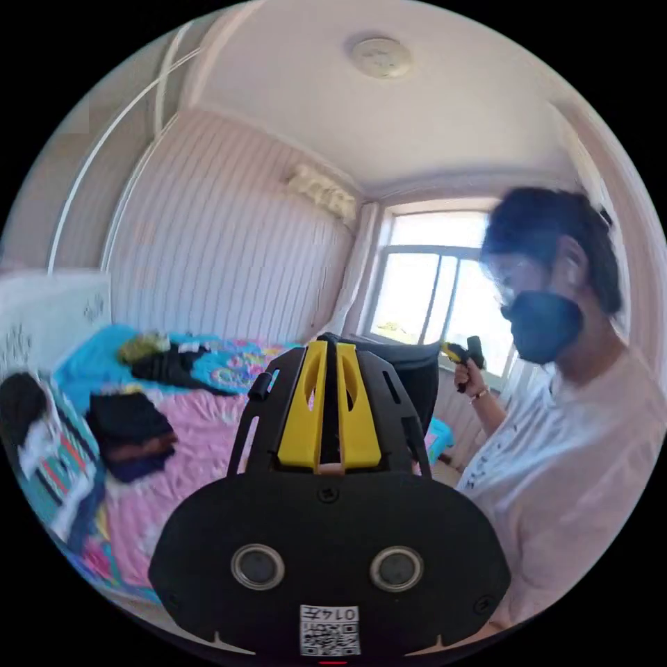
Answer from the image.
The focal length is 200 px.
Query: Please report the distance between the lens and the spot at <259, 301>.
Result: About 2.04 m
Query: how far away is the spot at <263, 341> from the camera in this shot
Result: About 2.10 m
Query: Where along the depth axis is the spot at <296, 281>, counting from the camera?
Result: About 2.25 m
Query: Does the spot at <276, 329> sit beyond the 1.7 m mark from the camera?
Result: Yes
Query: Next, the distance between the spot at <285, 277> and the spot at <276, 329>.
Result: About 0.62 m
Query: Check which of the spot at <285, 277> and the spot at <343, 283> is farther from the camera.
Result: The spot at <343, 283>
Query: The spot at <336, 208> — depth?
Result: About 2.12 m
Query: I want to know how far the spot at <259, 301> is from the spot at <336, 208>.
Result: About 1.50 m
